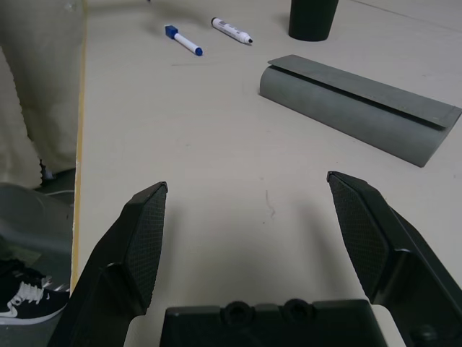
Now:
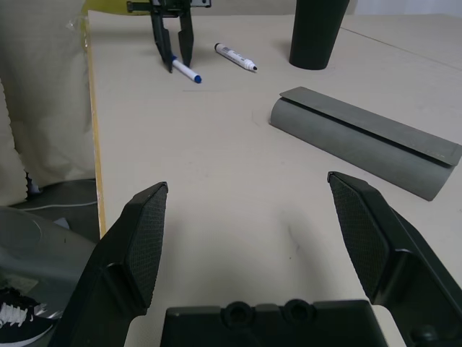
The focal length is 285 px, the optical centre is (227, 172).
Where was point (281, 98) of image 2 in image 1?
[270, 66]
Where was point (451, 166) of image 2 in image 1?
[445, 128]
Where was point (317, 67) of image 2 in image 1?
[318, 39]
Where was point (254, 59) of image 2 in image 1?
[250, 32]
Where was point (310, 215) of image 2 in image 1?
[292, 181]
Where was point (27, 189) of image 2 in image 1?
[41, 175]
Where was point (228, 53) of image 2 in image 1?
[224, 26]
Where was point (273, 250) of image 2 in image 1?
[250, 215]
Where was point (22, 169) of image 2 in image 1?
[35, 156]
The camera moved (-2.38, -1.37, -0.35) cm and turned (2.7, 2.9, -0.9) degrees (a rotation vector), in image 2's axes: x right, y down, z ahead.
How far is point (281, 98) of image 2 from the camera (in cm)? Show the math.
Same point in image 1: (270, 66)
Lens distortion: small
Without the rotation = (270, 66) rotated by (-2.7, -2.9, 0.9) degrees = (256, 82)
Shift in x = 256 − 281 = -25 px
Pixels from centre = 256 − 227 = 29 px
Depth = (focal length × move right − pixels from centre × move ahead) ÷ shift = (285 × (-2.38) − 29 × (-0.35)) ÷ (-25) = (-678.3 − (-10.15)) ÷ (-25) = -668.15 ÷ (-25) = 26.7 cm
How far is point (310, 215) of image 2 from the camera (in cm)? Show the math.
Same point in image 1: (292, 181)
Lens distortion: small
Without the rotation = (292, 181) rotated by (-2.7, -2.9, 0.9) degrees = (277, 195)
Shift in x = 277 − 310 = -33 px
Pixels from centre = 277 − 227 = 50 px
Depth = (focal length × move right − pixels from centre × move ahead) ÷ shift = (285 × (-2.38) − 50 × (-0.35)) ÷ (-33) = (-678.3 − (-17.5)) ÷ (-33) = -660.8 ÷ (-33) = 20.0 cm
